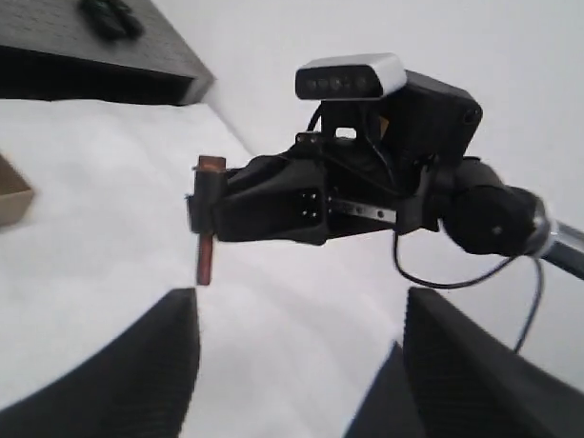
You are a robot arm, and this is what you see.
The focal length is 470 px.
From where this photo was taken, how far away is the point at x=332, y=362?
66.7 centimetres

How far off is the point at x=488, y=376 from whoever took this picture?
7.8 centimetres

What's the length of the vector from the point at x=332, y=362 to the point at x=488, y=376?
61.5 centimetres

